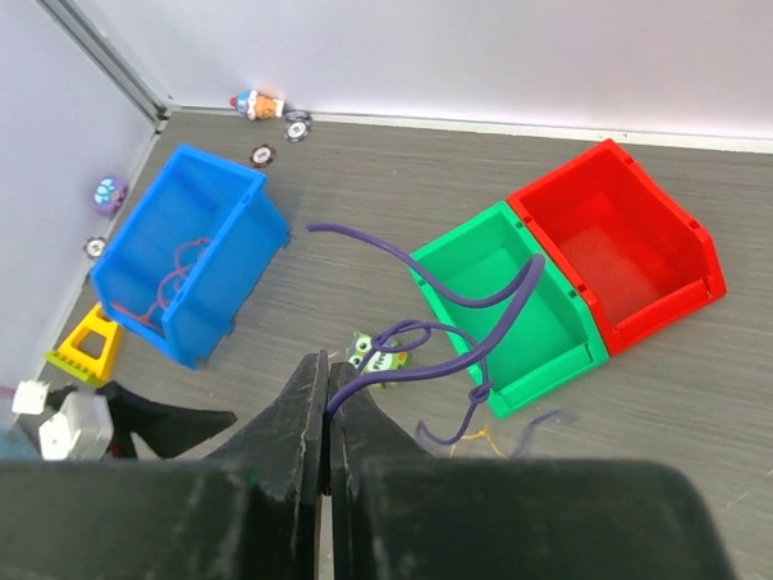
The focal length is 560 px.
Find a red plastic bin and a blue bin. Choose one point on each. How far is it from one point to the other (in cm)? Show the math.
Red plastic bin: pixel (631, 249), depth: about 57.8 cm
Blue bin: pixel (205, 200), depth: about 77.1 cm
Difference in the image plane: about 50.1 cm
Depth difference = 77.1 - 57.8 = 19.3 cm
Straight-line distance = sqrt(difference in the image plane^2 + depth difference^2) = sqrt(50.1^2 + 19.3^2) = 53.7 cm
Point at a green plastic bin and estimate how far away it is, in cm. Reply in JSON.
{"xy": [552, 347], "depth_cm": 56.8}
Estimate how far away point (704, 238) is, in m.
0.484
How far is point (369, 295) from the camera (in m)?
0.665
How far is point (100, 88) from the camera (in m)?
0.867
